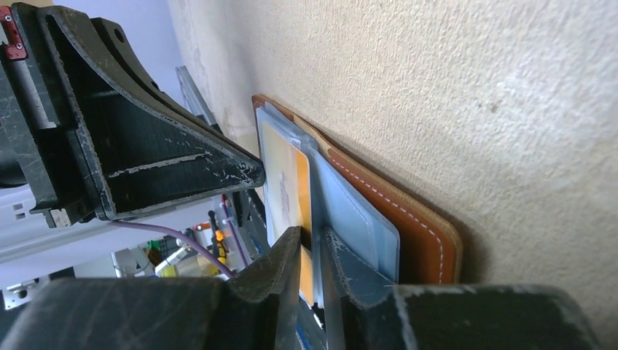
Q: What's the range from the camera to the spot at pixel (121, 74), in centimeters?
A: 15.5 centimeters from the camera.
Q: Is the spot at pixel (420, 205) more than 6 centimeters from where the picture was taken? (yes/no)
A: Yes
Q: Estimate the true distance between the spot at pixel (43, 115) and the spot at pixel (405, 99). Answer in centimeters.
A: Roughly 15.4 centimeters.
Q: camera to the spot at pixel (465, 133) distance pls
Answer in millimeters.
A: Maybe 66 millimeters.
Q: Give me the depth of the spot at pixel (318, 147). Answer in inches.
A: 4.9 inches from the camera.
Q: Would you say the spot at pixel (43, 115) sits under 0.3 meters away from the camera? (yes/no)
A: Yes
